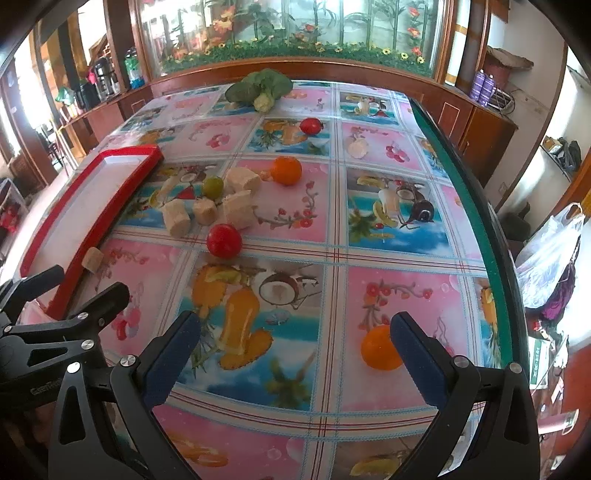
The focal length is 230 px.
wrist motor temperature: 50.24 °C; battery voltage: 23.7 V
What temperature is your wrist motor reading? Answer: 50.24 °C
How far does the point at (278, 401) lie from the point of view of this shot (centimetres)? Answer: 13.4
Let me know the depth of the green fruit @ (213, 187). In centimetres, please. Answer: 23.7
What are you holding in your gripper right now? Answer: Nothing, the gripper is empty.
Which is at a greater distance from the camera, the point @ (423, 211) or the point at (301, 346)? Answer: point @ (423, 211)
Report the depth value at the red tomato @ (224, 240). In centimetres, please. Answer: 18.9
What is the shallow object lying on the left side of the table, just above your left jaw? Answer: It is a white tray with a red rim.
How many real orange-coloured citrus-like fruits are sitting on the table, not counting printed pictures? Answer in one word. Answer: Two
